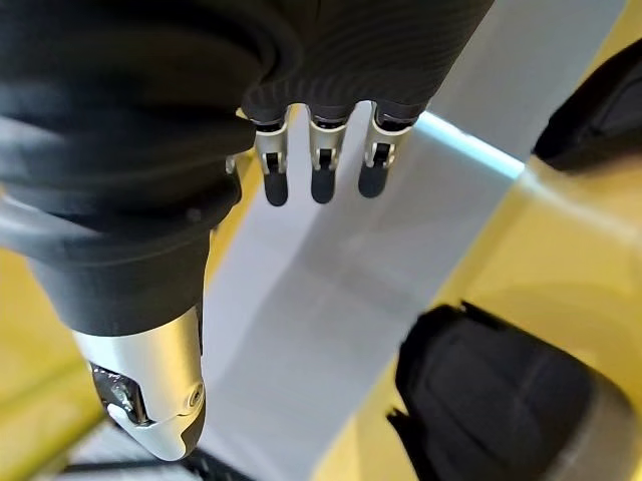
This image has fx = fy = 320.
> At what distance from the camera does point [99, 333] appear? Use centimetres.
8.1 cm.
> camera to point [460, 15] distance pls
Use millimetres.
71 mm.
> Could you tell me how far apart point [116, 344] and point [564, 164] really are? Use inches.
19.2 in.
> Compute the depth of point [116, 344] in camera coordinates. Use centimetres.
8.2 cm.
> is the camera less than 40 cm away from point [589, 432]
Yes.
